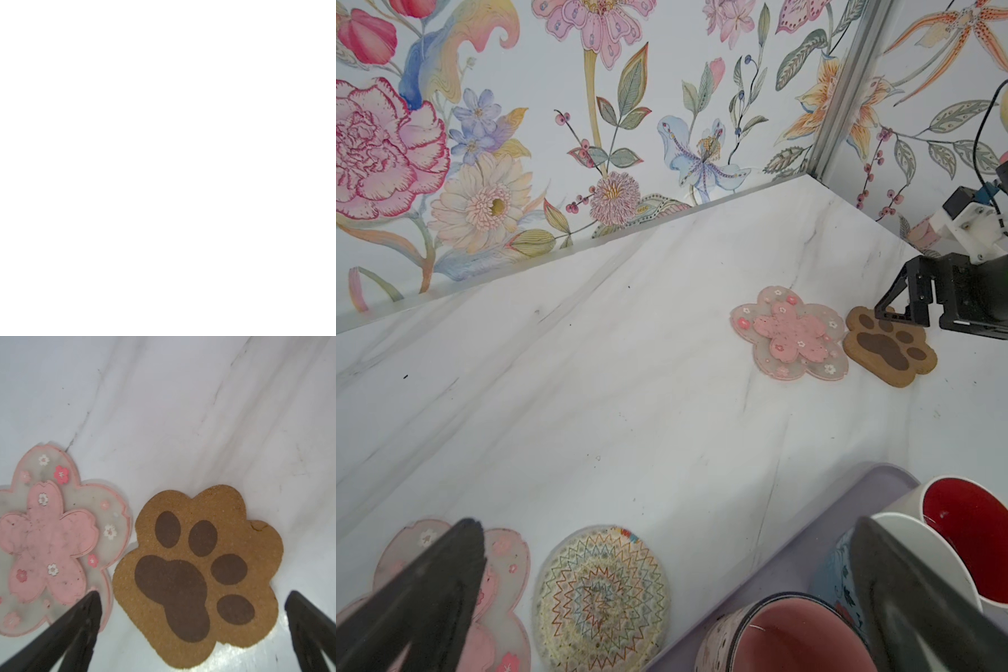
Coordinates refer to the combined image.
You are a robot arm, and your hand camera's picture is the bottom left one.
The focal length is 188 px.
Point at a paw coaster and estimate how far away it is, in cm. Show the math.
Pixel: (197, 566)
Opposite edges: (135, 625), (265, 522)
Apparent size = √((265 − 135)² + (625 − 522)²) = 166 px
Actual size ≈ 12.3 cm
Distance = focal length × actual size / apparent size = 188 × 12.3 / 166 = 13.9 cm
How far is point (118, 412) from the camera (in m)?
0.153
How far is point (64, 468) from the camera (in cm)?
15.8
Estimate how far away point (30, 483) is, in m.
0.165
